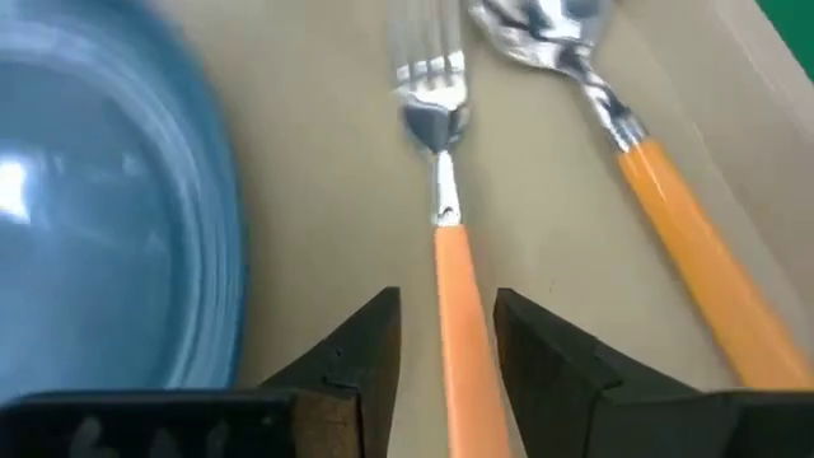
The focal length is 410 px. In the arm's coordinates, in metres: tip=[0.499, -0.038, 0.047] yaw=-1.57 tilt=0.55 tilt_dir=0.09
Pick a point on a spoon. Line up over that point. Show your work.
Spoon: at (543, 32)
Where the gripper would land: (447, 305)
Offset right in the image ≈ 0.032 m
Offset up in the image ≈ 0.088 m
Image right, in the arm's axes = (cos(yaw), sin(yaw)) = (cos(-1.57), sin(-1.57)) = (0.001, -1.000)
Image up, in the arm's axes = (-sin(yaw), cos(yaw)) = (1.000, 0.001)
Move = offset right × image right + offset up × image up = 0.032 × (0.001, -1.000) + 0.088 × (1.000, 0.001) = (0.088, -0.032) m
Target = tip + move = (0.499, -0.038) + (0.088, -0.032) = (0.587, -0.070) m
Length of the move = √(0.088² + (-0.032)²) = 0.094 m
Lined up before the move (within 0.02 m)? 0.094 ≥ 0.02, so no
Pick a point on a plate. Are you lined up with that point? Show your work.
Plate: at (122, 253)
Where the gripper would land: (447, 305)
Offset right in the image ≈ -0.112 m
Offset up in the image ≈ 0.018 m
Image right, in the arm's axes = (cos(yaw), sin(yaw)) = (cos(-1.57), sin(-1.57)) = (0.001, -1.000)
Image up, in the arm's axes = (-sin(yaw), cos(yaw)) = (1.000, 0.001)
Move = offset right × image right + offset up × image up = -0.112 × (0.001, -1.000) + 0.018 × (1.000, 0.001) = (0.018, 0.112) m
Target = tip + move = (0.499, -0.038) + (0.018, 0.112) = (0.517, 0.074) m
Length of the move = √(0.018² + 0.112²) = 0.113 m
Lined up (within 0.02 m)? 0.113 ≥ 0.02, so no
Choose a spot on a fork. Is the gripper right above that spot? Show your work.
Fork: at (425, 19)
Where the gripper would land: (447, 305)
Offset right in the image ≈ -0.006 m
Offset up in the image ≈ 0.099 m
Image right, in the arm's axes = (cos(yaw), sin(yaw)) = (cos(-1.57), sin(-1.57)) = (0.001, -1.000)
Image up, in the arm's axes = (-sin(yaw), cos(yaw)) = (1.000, 0.001)
Move = offset right × image right + offset up × image up = -0.006 × (0.001, -1.000) + 0.099 × (1.000, 0.001) = (0.099, 0.006) m
Target = tip + move = (0.499, -0.038) + (0.099, 0.006) = (0.598, -0.032) m
Length of the move = √(0.099² + 0.006²) = 0.099 m
Lined up (within 0.02 m)? 0.099 ≥ 0.02, so no
